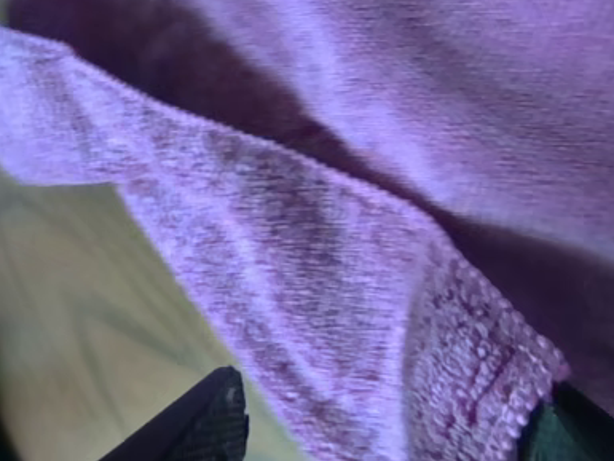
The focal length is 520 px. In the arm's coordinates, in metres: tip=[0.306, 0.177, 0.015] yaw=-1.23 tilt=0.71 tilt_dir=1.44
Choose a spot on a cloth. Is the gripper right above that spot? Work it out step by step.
Cloth: at (348, 283)
Going straight down, the gripper lands at: (420, 377)
Error right in the picture ≈ -0.023 m
Error up in the picture ≈ 0.016 m
Picture right, in the arm's axes = (cos(yaw), sin(yaw)) = (cos(-1.23), sin(-1.23)) = (0.334, -0.942)
Picture up, in the arm's axes = (-sin(yaw), cos(yaw)) = (0.942, 0.334)
Move = error right × picture right + error up × picture up = -0.023 × (0.334, -0.942) + 0.016 × (0.942, 0.334) = (0.007, 0.027) m
Goal = tip + move = (0.306, 0.177) + (0.007, 0.027) = (0.313, 0.204) m
Length of the move = √(0.007² + 0.027²) = 0.028 m
Lined up (within 0.02 m)? 0.028 ≥ 0.02, so no
